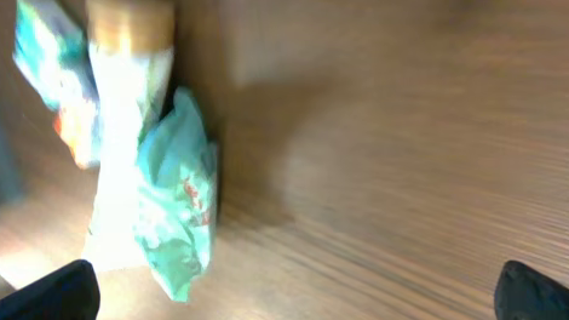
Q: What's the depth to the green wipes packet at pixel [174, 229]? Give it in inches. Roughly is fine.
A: 10 in
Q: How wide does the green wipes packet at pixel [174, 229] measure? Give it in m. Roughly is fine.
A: 0.05 m
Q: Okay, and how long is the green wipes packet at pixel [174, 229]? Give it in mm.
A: 136 mm
